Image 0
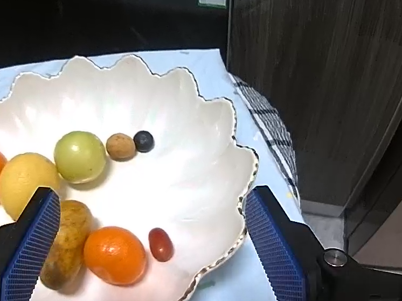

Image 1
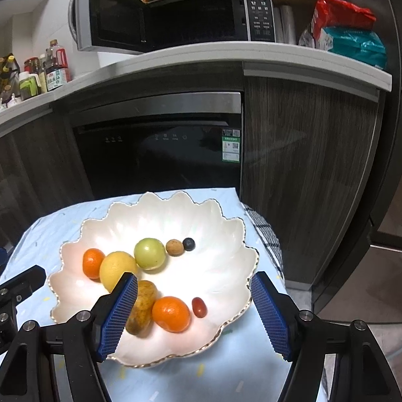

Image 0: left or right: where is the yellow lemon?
Left

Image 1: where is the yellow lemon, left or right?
Left

